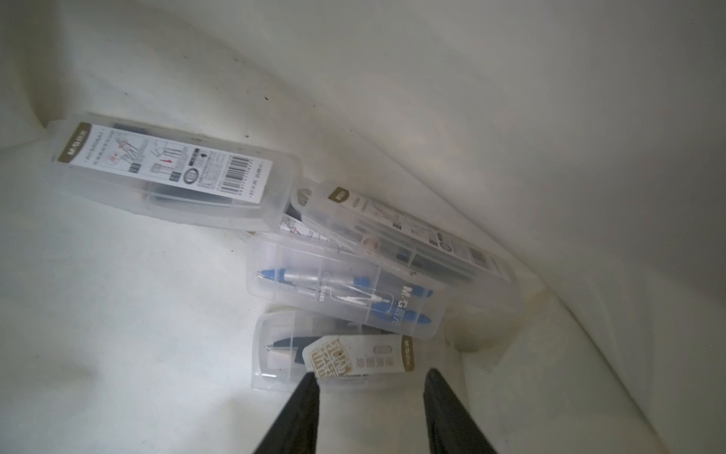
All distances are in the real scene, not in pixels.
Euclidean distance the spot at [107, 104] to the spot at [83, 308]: 98 mm
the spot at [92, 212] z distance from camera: 131 mm
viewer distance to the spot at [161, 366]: 130 mm
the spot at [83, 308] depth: 122 mm
